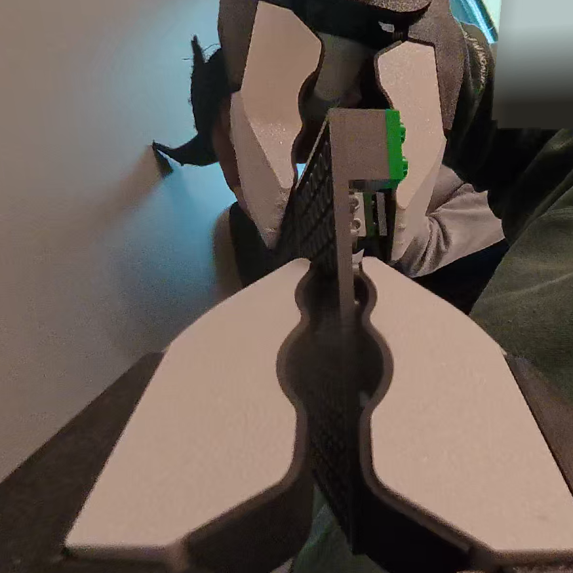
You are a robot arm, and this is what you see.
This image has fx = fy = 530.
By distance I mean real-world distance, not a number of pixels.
Straight-line distance, the point at (279,68) to the point at (65,31): 0.178 m.
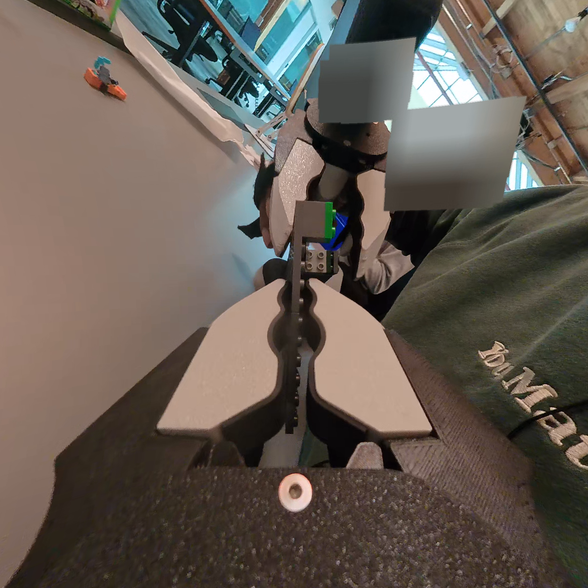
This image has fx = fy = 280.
Straight-line distance, the point at (241,217) to the point at (150,277): 0.235 m.
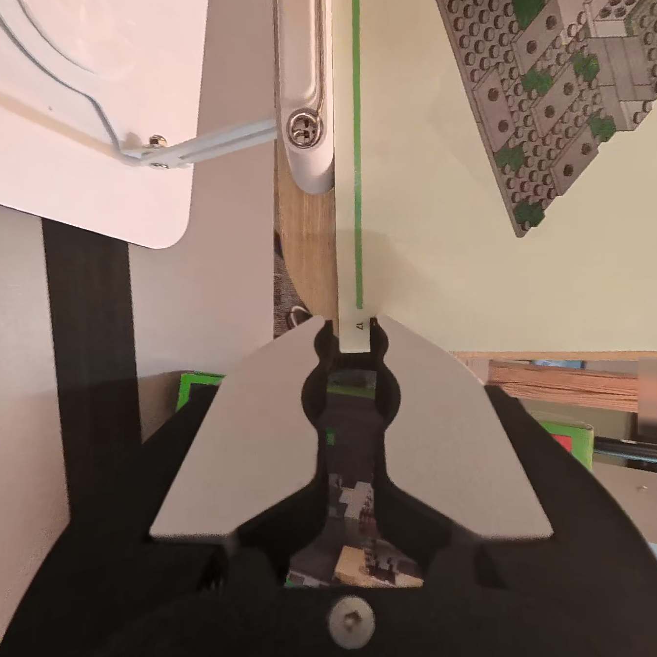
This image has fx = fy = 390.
Straight-line distance, the point at (464,509) to the point at (85,295): 0.245 m.
